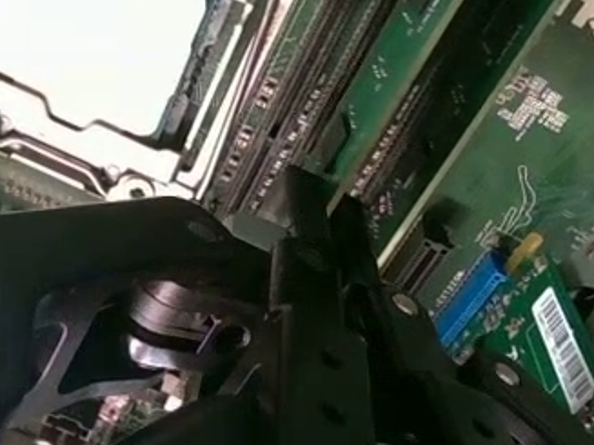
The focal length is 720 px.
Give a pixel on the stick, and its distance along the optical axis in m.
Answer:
(418,20), 0.151 m

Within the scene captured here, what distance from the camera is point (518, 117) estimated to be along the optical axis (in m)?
0.173

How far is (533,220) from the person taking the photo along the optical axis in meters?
0.186

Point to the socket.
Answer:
(102, 0)

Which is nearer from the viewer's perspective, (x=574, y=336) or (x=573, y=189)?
(x=574, y=336)

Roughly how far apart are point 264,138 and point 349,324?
6.7cm

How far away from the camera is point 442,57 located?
0.538 ft

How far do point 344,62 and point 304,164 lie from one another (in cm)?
2.7

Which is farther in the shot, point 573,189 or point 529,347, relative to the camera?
point 573,189

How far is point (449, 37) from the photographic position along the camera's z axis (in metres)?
0.162

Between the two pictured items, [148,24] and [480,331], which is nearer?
[148,24]

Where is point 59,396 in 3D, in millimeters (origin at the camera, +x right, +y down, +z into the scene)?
(-33, 24, 98)

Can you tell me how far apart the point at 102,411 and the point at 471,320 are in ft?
0.391

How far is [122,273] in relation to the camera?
10.1 centimetres

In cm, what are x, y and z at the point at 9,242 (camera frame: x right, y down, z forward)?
(-3.7, 0.3, 9.1)

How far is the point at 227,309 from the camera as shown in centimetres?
11.6

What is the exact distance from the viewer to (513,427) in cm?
11.3

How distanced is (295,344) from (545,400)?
5.0cm

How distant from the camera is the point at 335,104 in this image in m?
0.173
